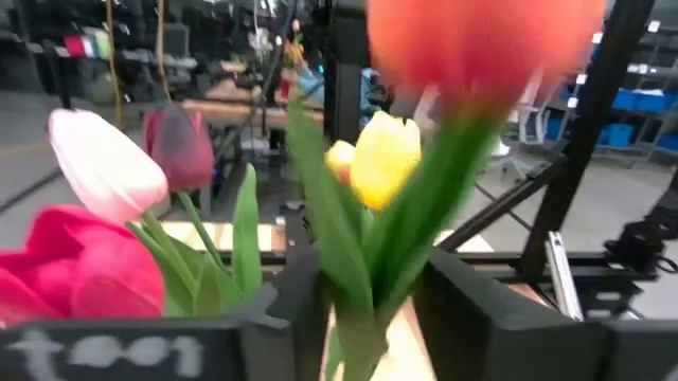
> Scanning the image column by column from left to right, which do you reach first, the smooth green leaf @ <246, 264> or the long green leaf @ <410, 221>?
the smooth green leaf
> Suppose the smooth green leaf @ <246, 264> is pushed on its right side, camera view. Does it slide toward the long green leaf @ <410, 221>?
no
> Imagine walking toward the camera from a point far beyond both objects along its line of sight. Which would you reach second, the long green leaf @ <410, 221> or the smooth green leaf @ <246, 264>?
the long green leaf
